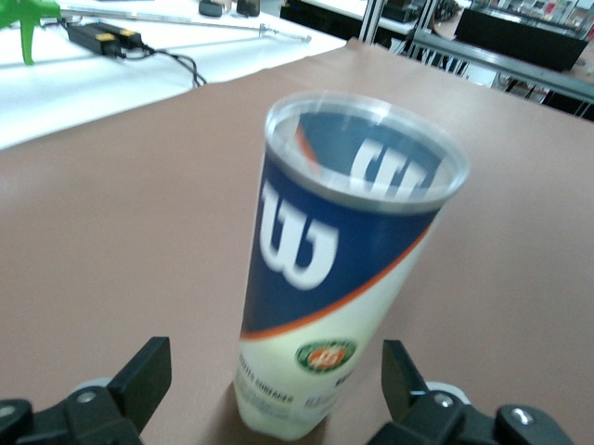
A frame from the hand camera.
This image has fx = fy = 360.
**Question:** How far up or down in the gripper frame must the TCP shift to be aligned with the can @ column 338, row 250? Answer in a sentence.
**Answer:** Seen from the wrist camera, the can @ column 338, row 250 sits off the gripper axis vertically, at 5.7 centimetres up.

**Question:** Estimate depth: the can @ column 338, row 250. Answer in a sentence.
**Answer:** Seen from the camera, the can @ column 338, row 250 lies at a depth of 12.4 centimetres.

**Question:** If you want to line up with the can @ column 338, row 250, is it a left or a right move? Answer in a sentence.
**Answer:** To center on the can @ column 338, row 250, the arm must translate right.

